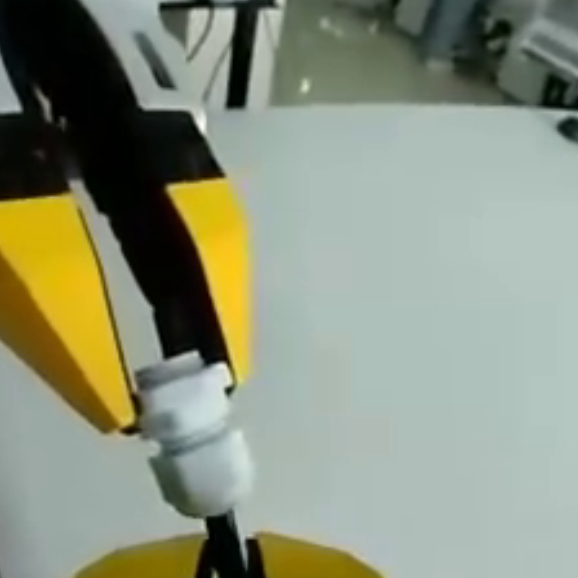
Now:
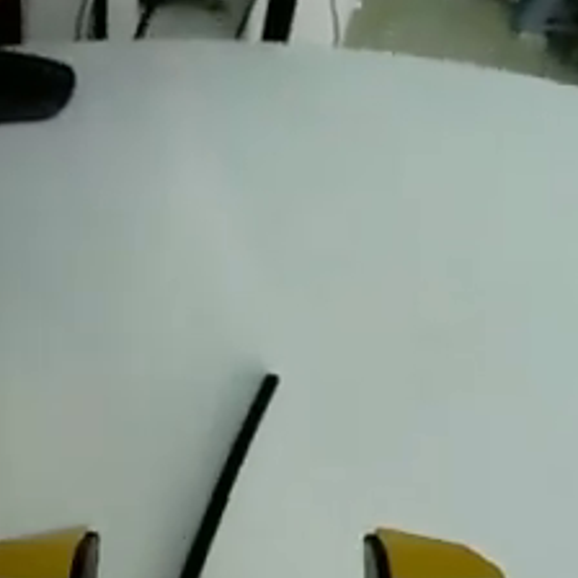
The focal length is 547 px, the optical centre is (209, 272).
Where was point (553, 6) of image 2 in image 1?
[455, 34]
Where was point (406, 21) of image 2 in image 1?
[320, 70]
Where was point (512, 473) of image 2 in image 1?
[469, 344]
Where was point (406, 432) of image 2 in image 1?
[398, 327]
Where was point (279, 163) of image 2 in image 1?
[277, 190]
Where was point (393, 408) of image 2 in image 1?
[387, 316]
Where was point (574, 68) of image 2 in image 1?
[482, 87]
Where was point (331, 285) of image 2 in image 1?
[331, 256]
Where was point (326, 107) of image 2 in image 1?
[296, 150]
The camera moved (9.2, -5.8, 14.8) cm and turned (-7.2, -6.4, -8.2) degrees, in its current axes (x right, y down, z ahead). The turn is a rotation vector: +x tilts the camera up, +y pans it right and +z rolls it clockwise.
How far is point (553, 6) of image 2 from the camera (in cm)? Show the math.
Same point in image 1: (455, 34)
Lens distortion: too large to triangulate
Depth by eye ~ 257.6 cm
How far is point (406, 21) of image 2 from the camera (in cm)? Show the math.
Same point in image 1: (320, 70)
Lens distortion: too large to triangulate
Depth by eye ~ 251.2 cm
